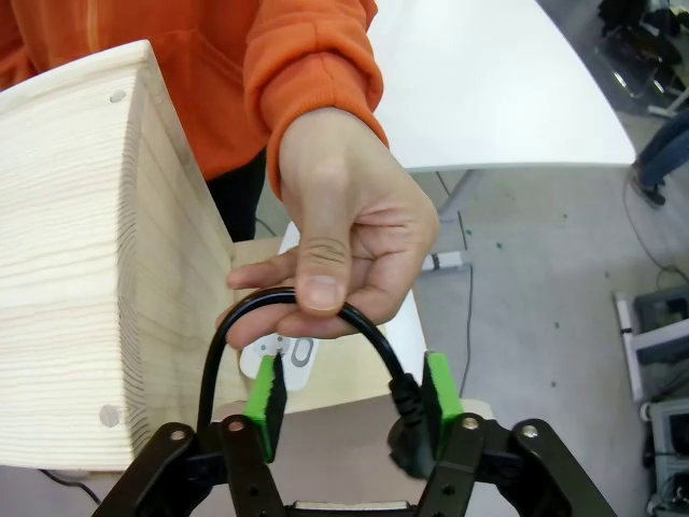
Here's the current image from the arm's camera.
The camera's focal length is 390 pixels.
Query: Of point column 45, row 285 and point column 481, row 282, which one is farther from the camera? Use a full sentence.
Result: Between point column 481, row 282 and point column 45, row 285, the one lying at greater depth is point column 481, row 282.
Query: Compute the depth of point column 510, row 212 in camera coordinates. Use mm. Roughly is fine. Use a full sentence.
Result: Point column 510, row 212 lies at roughly 1629 mm from the camera.
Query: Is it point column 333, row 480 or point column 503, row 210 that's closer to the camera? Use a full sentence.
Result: Out of point column 333, row 480 and point column 503, row 210, closest to the camera is point column 333, row 480.
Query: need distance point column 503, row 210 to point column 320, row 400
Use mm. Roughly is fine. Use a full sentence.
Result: Point column 320, row 400 lies at a distance from point column 503, row 210 of about 1483 mm.
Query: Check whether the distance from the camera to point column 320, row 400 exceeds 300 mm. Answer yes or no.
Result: Yes
